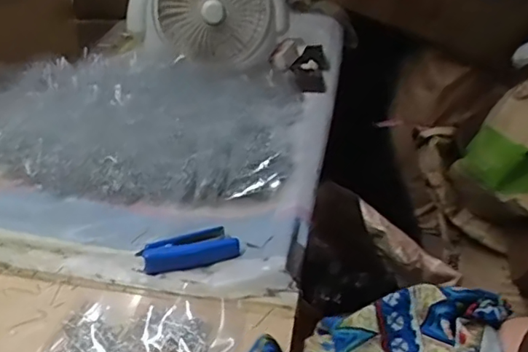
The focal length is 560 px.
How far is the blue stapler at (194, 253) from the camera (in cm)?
59.4
